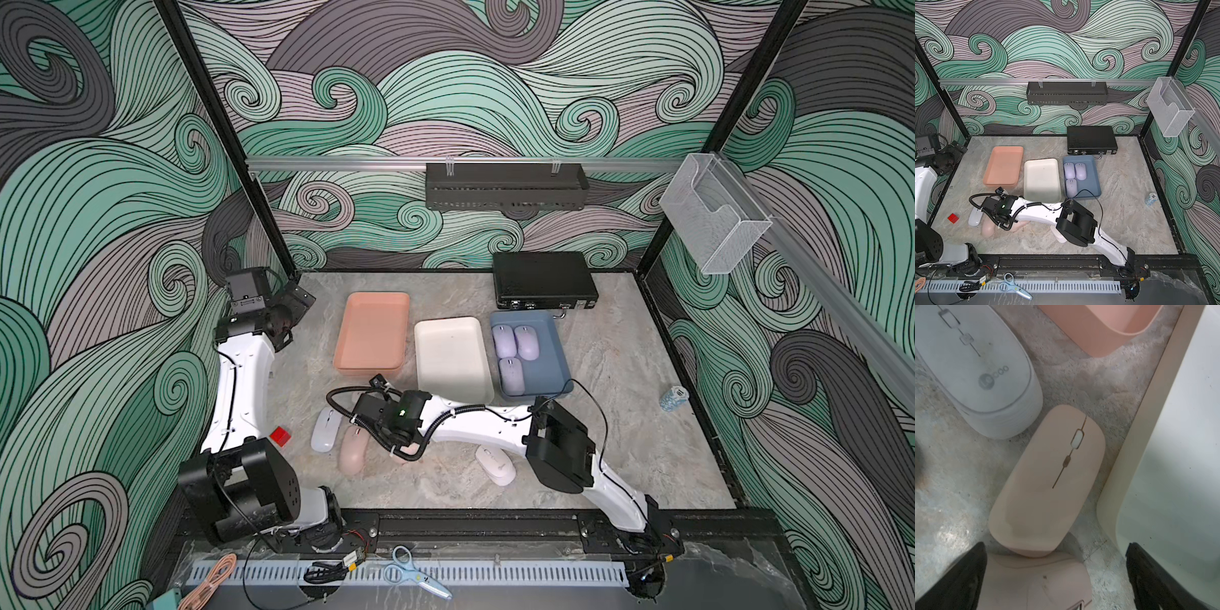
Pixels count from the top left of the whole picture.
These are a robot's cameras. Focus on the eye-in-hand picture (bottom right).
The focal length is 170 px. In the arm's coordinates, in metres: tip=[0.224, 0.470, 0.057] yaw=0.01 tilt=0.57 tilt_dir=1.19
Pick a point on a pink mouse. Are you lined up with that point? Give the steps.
Pink mouse: at (1035, 582)
Where the gripper would land: (1044, 534)
Gap right in the image ≈ -0.007 m
Gap up in the image ≈ -0.025 m
Image right, in the arm's axes = (cos(yaw), sin(yaw)) = (cos(0.01), sin(0.01)) = (1.000, 0.010)
Image up, in the arm's axes = (-sin(yaw), cos(yaw)) = (-0.010, 1.000)
Move = gap right * image right + gap up * image up = -0.007 * (1.000, 0.010) + (-0.025) * (-0.010, 1.000) = (-0.007, -0.025) m
Target = tip + move = (0.224, 0.470) + (-0.007, -0.025) = (0.217, 0.445) m
Length of the move = sqrt((-0.007)^2 + (-0.025)^2) = 0.026 m
Lined up (within 0.02 m)? 0.026 >= 0.02, so no
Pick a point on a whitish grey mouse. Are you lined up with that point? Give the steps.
Whitish grey mouse: at (978, 371)
Where the gripper would land: (1044, 534)
Gap right in the image ≈ -0.044 m
Gap up in the image ≈ 0.097 m
Image right, in the arm's axes = (cos(yaw), sin(yaw)) = (cos(0.01), sin(0.01)) = (1.000, 0.010)
Image up, in the arm's axes = (-sin(yaw), cos(yaw)) = (-0.010, 1.000)
Move = gap right * image right + gap up * image up = -0.044 * (1.000, 0.010) + 0.097 * (-0.010, 1.000) = (-0.045, 0.097) m
Target = tip + move = (0.224, 0.470) + (-0.045, 0.097) = (0.179, 0.567) m
Length of the move = sqrt((-0.045)^2 + 0.097^2) = 0.107 m
Lined up (within 0.02 m)? 0.107 >= 0.02, so no
